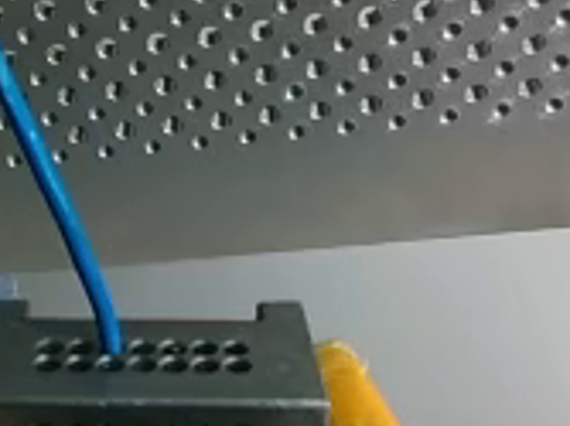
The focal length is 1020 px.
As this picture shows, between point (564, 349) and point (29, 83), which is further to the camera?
point (564, 349)

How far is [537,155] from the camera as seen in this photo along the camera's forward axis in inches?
16.86

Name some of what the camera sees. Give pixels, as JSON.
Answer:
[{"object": "connector", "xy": [138, 400]}]

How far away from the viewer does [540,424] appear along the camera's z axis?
0.697 metres

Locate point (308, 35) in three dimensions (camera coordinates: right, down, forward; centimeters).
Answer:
(0.9, -6.6, 38.6)

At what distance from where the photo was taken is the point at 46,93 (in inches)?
15.58

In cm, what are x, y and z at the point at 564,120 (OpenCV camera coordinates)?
(10.6, -3.5, 41.8)

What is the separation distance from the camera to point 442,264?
607mm

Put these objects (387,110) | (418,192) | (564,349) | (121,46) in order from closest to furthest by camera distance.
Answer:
1. (121,46)
2. (387,110)
3. (418,192)
4. (564,349)

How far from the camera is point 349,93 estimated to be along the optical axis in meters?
0.404

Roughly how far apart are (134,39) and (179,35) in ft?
0.055

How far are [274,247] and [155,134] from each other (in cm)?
7.9

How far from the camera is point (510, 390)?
2.225ft

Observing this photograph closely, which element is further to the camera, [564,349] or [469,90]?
[564,349]

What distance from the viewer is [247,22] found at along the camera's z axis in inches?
14.96

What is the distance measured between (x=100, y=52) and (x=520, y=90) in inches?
6.29

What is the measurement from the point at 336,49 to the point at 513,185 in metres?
0.100

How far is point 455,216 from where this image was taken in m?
0.446
